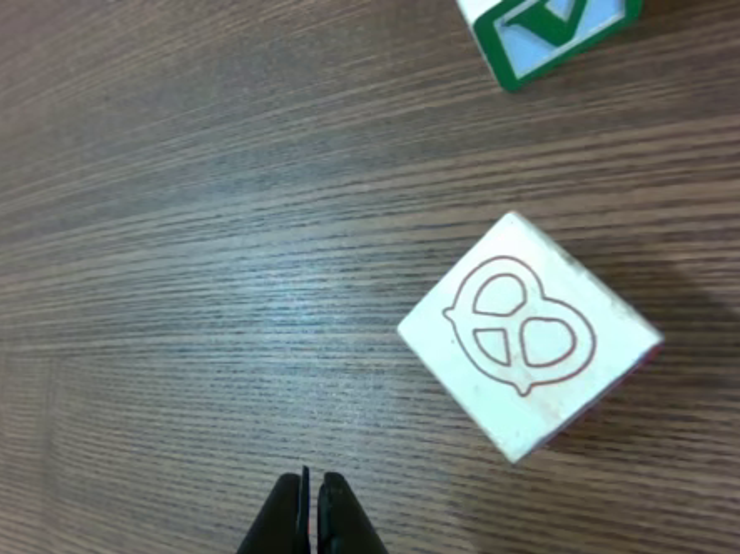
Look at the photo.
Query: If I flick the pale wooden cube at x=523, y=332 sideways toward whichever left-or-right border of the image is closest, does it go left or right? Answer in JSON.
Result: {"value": "right"}
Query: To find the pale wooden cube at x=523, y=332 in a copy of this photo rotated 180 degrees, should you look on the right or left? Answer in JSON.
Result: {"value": "left"}
